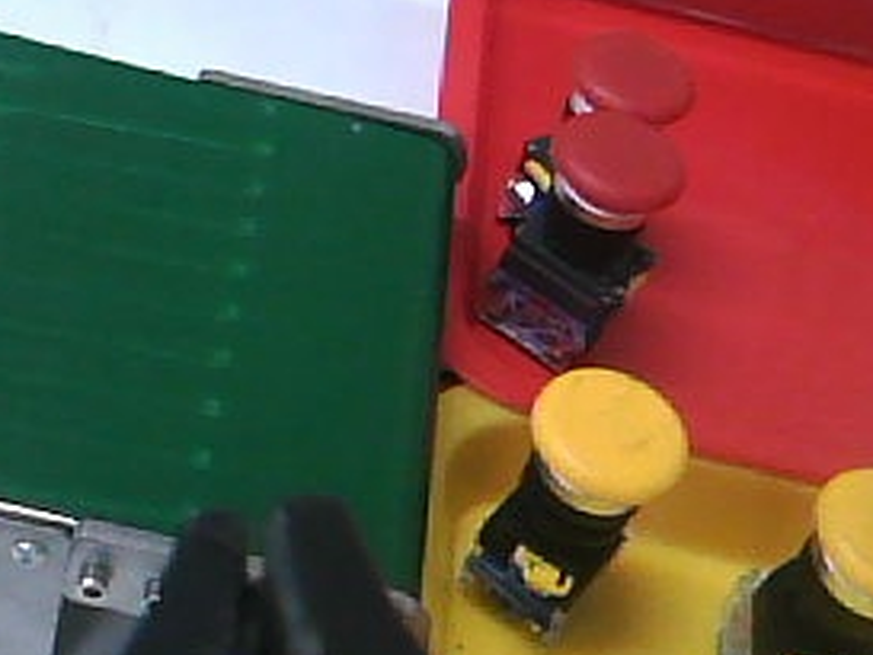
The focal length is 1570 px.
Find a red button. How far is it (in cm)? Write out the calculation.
Location: (625, 71)
Edge pixels: (577, 61), (692, 91)
Size in pixels = sqrt((692 - 577)**2 + (91 - 61)**2) = 119 px
Physical size ~ 3.5 cm
Depth = focal length * physical size / size in pixels = 1570 * 3.5 / 119 = 46.2 cm
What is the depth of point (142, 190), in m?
0.411
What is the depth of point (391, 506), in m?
0.358
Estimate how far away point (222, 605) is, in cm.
9.5
